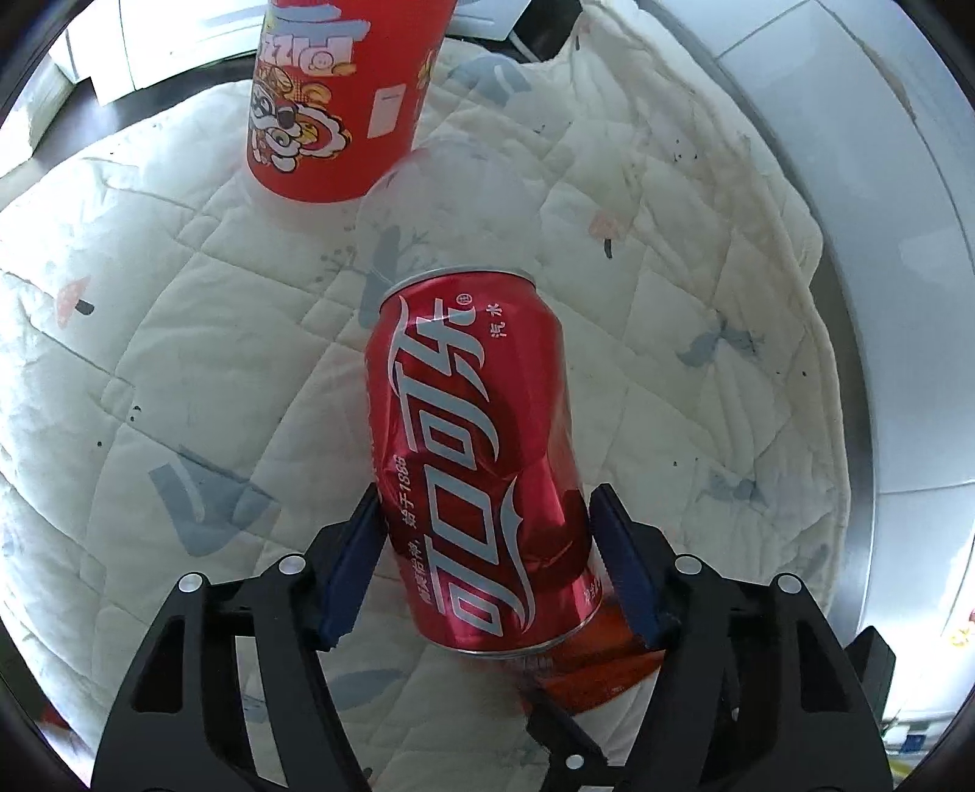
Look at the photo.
Prompt: Should I tell a person facing the camera to turn to their right from the dented red Coca-Cola can at pixel [482, 463] to find the red paper cup at pixel [329, 104]?
Response: Yes

Prompt: If a reach ended at the red paper cup at pixel [329, 104] instead of the wrapper at pixel [598, 664], which way must the arm go to fix it, right or left?
Response: Right

